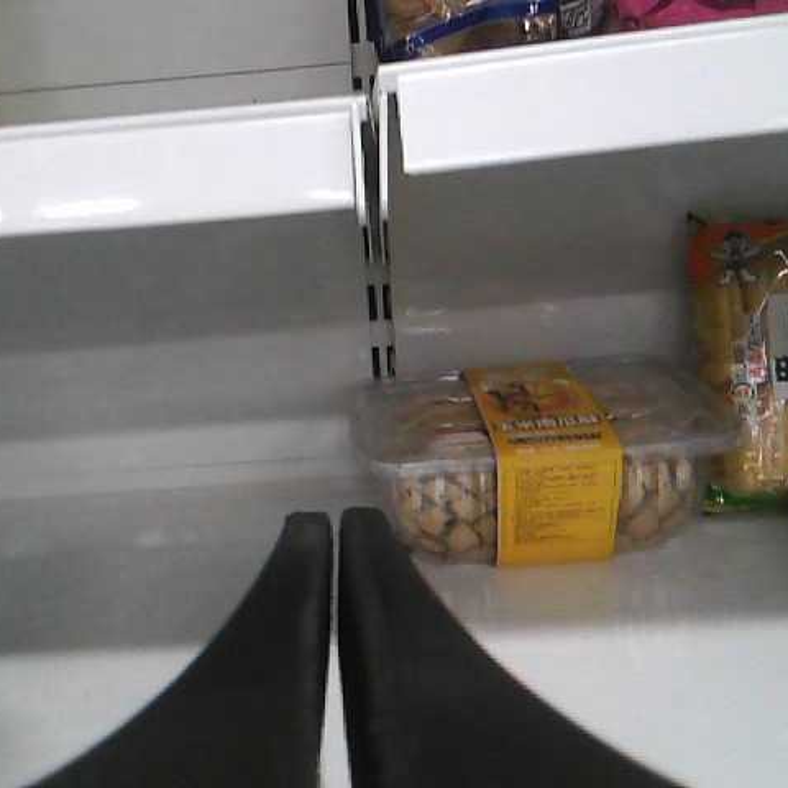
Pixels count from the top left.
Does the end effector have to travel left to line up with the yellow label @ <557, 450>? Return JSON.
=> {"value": false}
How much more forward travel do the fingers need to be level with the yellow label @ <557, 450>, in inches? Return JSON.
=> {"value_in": 12.9}
